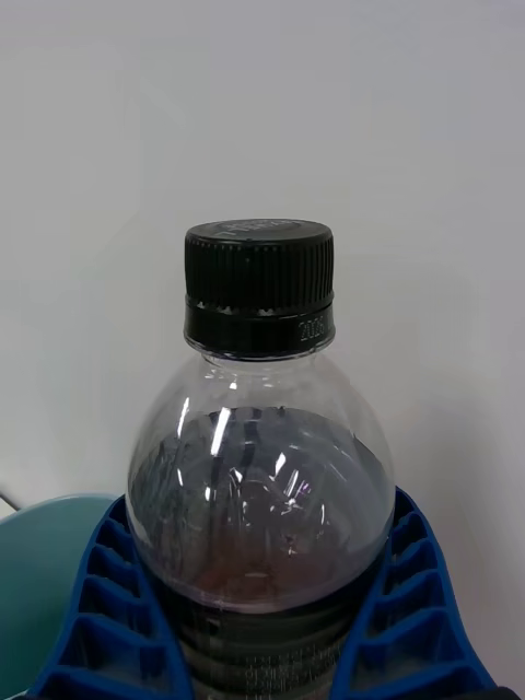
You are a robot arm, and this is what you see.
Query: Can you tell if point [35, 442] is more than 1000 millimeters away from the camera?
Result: Nope
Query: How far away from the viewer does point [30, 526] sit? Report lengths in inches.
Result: 13.6 inches
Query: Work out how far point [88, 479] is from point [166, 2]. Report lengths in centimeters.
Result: 40.0 centimeters
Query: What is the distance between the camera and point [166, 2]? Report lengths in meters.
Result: 0.206 meters
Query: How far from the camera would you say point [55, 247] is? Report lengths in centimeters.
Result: 30.7 centimeters
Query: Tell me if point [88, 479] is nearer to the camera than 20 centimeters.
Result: Nope
